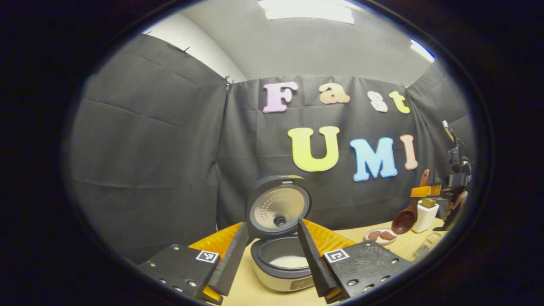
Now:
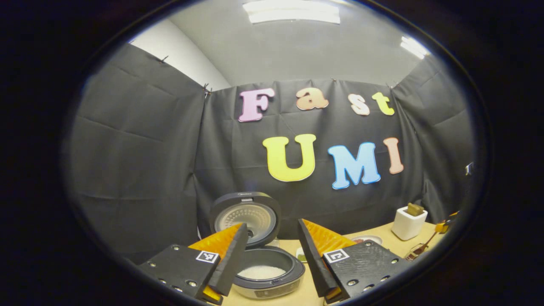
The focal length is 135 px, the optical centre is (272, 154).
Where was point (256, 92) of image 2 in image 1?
[280, 85]
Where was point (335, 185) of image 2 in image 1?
[356, 177]
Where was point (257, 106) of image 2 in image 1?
[281, 98]
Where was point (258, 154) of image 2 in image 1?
[283, 143]
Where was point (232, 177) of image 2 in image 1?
[256, 166]
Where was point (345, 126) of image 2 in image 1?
[365, 120]
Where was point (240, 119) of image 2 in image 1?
[265, 109]
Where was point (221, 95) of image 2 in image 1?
[244, 86]
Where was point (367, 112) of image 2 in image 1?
[385, 109]
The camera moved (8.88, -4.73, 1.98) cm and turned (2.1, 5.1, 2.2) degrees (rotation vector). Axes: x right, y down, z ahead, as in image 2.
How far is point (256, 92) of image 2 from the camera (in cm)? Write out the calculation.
In image 1: (280, 85)
Lens distortion: too large to triangulate
Depth ≈ 112.3 cm
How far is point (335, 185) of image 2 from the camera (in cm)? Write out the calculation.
In image 1: (356, 177)
Lens distortion: too large to triangulate
Depth ≈ 79.3 cm
